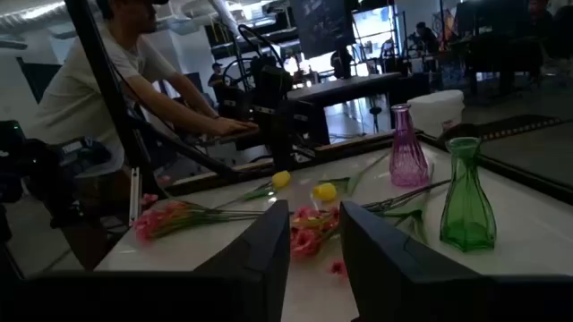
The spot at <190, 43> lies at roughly 454cm from the camera.
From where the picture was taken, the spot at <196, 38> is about 453cm away.
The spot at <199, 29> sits 450cm from the camera.
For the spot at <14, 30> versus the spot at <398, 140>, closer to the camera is the spot at <398, 140>.
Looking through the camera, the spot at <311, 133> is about 110cm away.
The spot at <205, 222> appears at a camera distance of 57cm.
